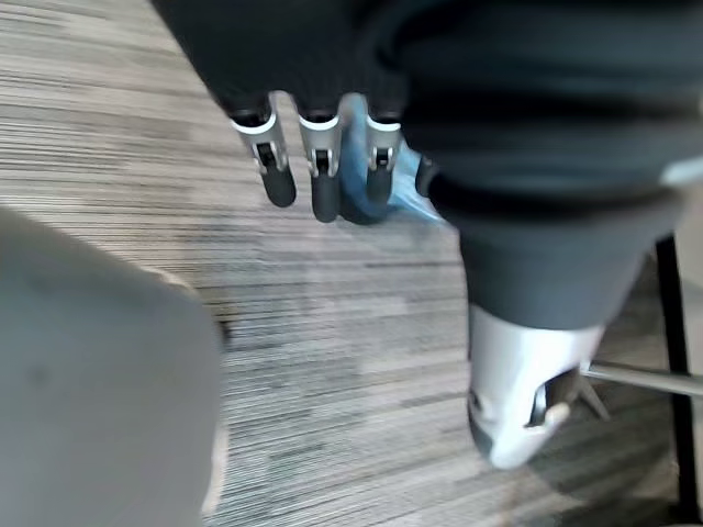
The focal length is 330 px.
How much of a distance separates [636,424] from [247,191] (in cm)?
111.8

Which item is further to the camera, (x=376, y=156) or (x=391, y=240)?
(x=391, y=240)

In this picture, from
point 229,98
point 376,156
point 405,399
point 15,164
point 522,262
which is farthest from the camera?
point 405,399

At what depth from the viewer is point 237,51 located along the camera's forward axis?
0.195 feet

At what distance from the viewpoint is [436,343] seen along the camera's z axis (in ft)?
2.266

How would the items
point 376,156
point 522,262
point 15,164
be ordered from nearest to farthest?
point 522,262, point 376,156, point 15,164

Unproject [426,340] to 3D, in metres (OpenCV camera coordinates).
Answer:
(0.134, 0.140, 0.684)

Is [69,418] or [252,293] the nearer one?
[69,418]

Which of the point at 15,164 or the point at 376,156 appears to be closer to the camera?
the point at 376,156

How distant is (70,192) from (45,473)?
55.3 cm

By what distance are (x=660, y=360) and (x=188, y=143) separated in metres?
1.226

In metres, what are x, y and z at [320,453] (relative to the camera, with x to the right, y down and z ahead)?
(-0.073, 0.318, 0.584)

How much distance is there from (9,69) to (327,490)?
0.830 metres

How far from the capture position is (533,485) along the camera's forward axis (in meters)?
0.740

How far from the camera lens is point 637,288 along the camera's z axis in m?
0.903

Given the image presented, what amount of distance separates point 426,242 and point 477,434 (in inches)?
24.24

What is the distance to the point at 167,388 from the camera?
145 mm

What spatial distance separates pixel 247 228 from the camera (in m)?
0.579

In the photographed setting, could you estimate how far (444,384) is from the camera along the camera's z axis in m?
0.687

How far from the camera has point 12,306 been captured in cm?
9.4

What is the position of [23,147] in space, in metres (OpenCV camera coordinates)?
(-0.491, -0.182, 0.477)

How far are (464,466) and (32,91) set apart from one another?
988 millimetres

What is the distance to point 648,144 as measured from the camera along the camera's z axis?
42mm
